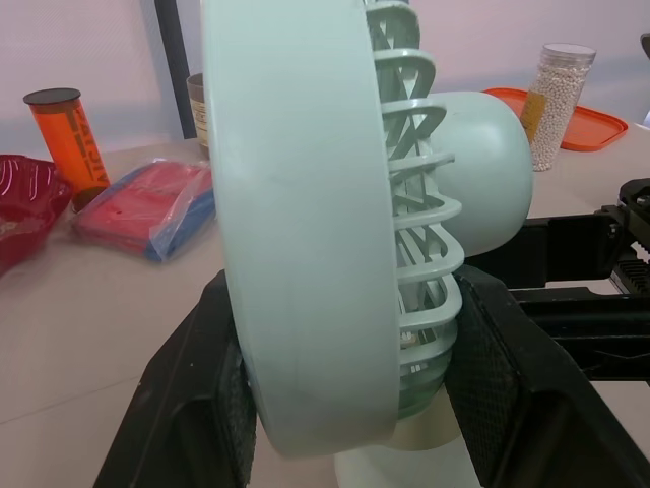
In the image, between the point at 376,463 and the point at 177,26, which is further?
the point at 177,26

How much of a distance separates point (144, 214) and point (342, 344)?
36.7 cm

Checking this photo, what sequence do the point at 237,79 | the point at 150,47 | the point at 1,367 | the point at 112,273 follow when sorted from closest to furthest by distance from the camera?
the point at 237,79, the point at 1,367, the point at 112,273, the point at 150,47

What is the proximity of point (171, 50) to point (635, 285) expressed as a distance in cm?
64.1

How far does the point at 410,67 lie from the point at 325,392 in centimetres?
5.8

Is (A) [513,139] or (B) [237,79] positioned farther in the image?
(A) [513,139]

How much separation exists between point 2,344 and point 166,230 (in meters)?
0.146

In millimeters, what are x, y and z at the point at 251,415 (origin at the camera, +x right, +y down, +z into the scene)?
(-14, 32, 73)

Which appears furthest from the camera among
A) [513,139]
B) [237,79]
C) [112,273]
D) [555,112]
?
[555,112]

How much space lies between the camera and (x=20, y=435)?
0.785ft

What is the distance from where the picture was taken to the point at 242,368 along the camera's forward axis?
68mm

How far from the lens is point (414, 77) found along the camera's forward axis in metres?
0.073

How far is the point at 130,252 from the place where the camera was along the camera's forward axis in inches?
14.69

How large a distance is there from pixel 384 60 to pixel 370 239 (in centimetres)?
3.3

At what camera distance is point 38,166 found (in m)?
0.425

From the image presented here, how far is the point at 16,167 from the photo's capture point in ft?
1.419

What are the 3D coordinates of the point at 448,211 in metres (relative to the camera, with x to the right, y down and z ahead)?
(0.021, -0.006, 0.069)

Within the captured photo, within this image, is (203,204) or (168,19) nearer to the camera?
(203,204)

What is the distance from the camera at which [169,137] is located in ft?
2.195

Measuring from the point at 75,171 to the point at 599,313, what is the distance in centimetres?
46.1

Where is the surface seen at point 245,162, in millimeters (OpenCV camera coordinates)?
(-12, -12, 58)

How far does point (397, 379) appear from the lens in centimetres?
6.2

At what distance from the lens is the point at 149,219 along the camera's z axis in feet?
1.222
